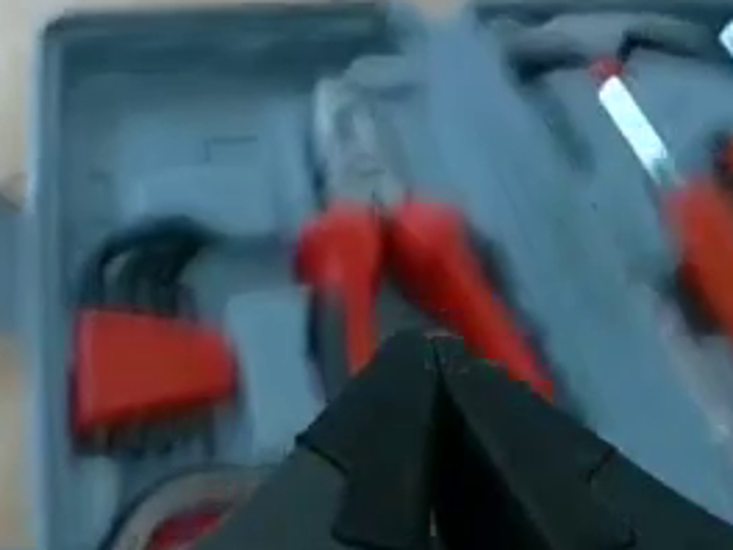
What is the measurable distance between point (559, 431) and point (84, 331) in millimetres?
172

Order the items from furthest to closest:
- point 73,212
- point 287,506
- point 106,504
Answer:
point 73,212
point 106,504
point 287,506

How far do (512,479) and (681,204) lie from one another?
20.6 centimetres

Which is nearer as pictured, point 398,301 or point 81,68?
point 398,301

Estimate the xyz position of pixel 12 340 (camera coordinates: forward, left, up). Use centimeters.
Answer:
(23.7, 9.4, -1.7)

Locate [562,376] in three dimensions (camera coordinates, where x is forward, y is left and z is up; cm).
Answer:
(21.8, -4.6, -2.4)

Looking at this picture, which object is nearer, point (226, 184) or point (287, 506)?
point (287, 506)

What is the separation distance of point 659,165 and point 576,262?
5.2cm

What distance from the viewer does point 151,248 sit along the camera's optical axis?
0.836ft

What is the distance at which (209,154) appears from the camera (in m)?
0.28

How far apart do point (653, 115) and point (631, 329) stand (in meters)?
0.09

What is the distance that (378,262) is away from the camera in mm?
239

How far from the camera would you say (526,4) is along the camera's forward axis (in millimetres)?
320

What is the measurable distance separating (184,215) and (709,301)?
0.481 ft

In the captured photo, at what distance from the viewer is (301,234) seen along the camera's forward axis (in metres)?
0.25

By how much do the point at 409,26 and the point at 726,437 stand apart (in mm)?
176

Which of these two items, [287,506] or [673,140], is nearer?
[287,506]

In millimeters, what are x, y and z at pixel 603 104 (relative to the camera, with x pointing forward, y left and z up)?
(290, -76, 55)

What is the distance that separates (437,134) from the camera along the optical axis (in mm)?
274

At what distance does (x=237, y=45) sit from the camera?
0.31 meters

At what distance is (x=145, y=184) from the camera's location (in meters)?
0.27

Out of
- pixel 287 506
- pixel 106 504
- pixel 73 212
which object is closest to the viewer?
pixel 287 506

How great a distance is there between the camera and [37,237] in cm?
25.0
